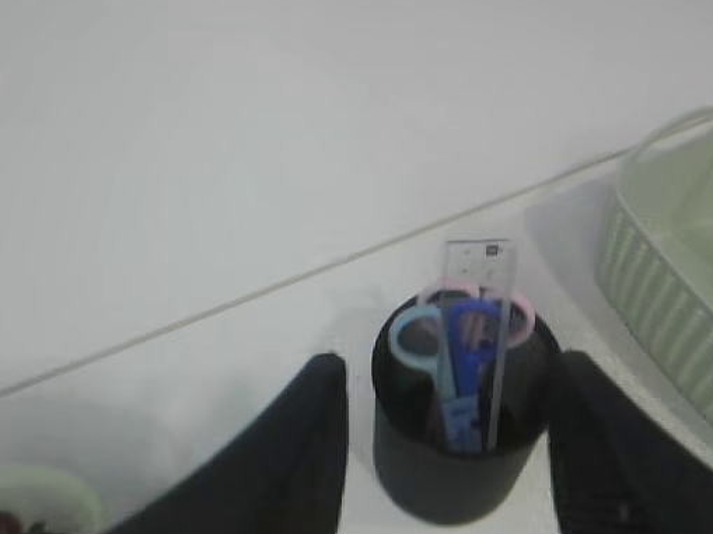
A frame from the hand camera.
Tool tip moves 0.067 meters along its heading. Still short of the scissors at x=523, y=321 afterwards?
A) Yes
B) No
A
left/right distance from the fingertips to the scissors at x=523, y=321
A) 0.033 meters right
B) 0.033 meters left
A
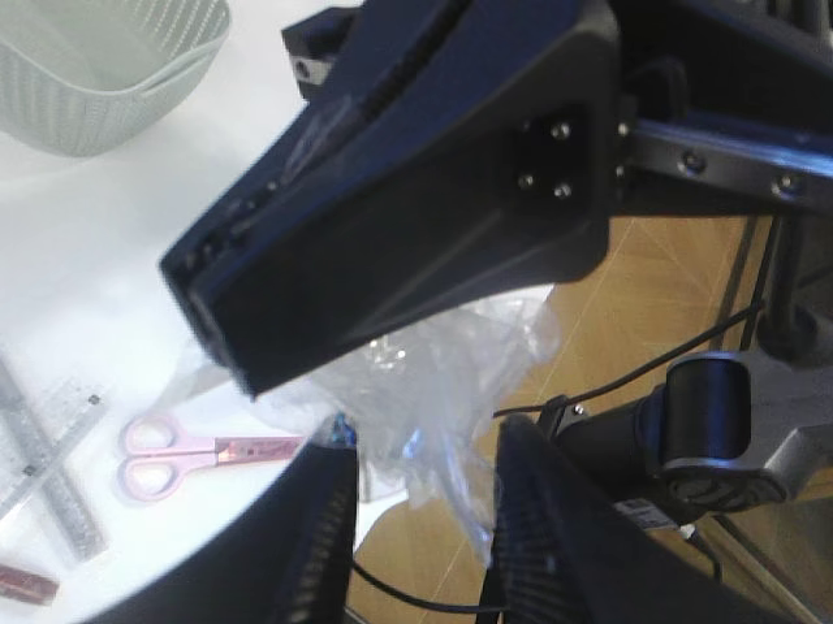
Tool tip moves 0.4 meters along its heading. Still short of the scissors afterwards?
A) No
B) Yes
A
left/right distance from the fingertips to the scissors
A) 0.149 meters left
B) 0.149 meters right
A
